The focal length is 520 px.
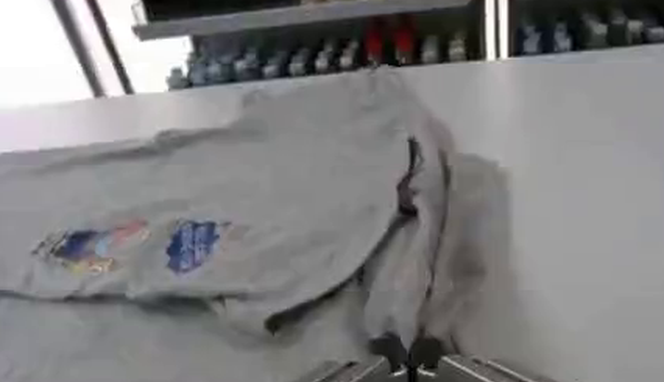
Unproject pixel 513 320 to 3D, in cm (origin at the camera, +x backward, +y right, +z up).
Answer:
(-25.0, 9.3, -6.6)

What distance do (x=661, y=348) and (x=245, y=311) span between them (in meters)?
0.208

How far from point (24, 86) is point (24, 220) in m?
2.356

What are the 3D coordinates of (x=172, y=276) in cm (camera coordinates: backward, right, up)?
(-31.9, -9.5, -5.2)

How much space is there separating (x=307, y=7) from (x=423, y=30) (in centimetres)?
33.0

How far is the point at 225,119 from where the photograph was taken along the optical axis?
0.564 meters

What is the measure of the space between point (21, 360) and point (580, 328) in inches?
11.53

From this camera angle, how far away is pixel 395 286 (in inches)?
10.13

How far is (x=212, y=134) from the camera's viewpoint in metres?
0.508

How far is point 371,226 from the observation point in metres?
0.319

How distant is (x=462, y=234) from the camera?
319 millimetres

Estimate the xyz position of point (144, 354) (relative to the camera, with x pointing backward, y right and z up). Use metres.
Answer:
(-0.274, -0.097, -0.085)

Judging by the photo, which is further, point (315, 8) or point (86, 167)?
point (315, 8)

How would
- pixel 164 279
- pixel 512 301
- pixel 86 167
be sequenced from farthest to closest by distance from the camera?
1. pixel 86 167
2. pixel 164 279
3. pixel 512 301

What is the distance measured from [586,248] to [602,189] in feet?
0.222

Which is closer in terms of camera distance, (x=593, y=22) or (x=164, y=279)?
(x=164, y=279)

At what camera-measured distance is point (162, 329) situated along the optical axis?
29.0cm

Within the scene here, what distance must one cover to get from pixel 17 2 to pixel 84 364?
2.415 m

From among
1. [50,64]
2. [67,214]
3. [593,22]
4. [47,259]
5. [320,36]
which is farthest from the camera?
[50,64]

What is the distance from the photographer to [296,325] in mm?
255

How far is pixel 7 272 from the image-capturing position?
1.200 ft

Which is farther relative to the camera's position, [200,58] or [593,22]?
[200,58]

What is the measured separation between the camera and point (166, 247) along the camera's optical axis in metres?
0.353
